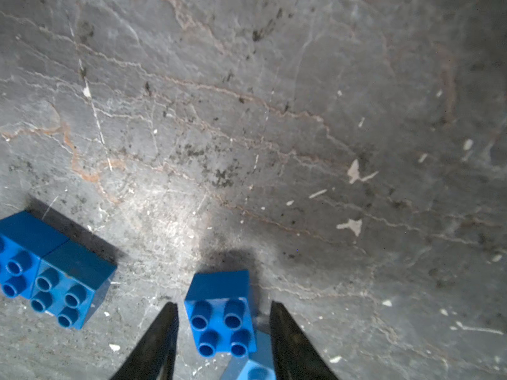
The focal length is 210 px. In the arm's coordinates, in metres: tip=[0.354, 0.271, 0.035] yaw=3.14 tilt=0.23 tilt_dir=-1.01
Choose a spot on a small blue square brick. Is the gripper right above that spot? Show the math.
Small blue square brick: pixel (76, 275)
Where the gripper would land: (229, 304)
Gap right in the image ≈ -0.082 m
Gap up in the image ≈ 0.004 m
Image right, in the arm's axes = (cos(yaw), sin(yaw)) = (cos(3.14), sin(3.14)) = (-1.000, 0.002)
Image up, in the arm's axes = (-sin(yaw), cos(yaw)) = (-0.002, -1.000)
Move = gap right × image right + gap up × image up = -0.082 × (-1.000, 0.002) + 0.004 × (-0.002, -1.000) = (0.082, -0.004) m
Target = tip + move = (0.354, 0.271) + (0.082, -0.004) = (0.436, 0.267) m
Distance to move = √(0.082² + (-0.004)²) = 0.082 m
Lined up (within 0.02 m)? 0.082 ≥ 0.02, so no
